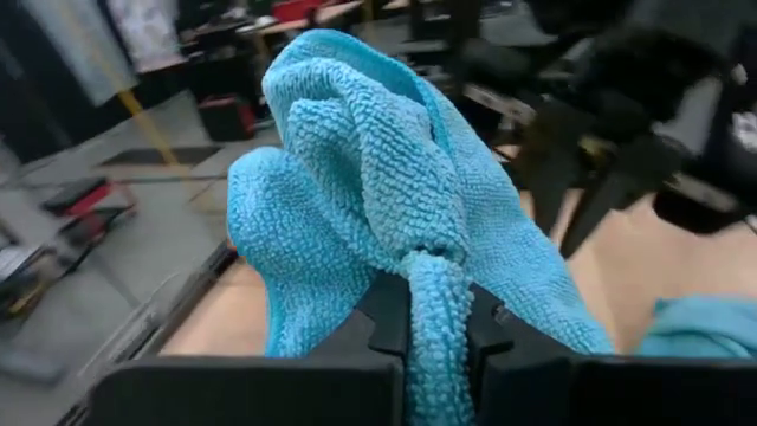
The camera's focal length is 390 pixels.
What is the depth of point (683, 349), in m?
0.334
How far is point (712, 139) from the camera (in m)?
0.541
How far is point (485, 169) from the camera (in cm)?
12.6
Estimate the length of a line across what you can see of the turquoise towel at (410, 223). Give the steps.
True size ≈ 8.8 cm
Edges: (268, 318), (498, 165)
Apparent size = sqrt((498 - 268)^2 + (318 - 165)^2) = 276 px
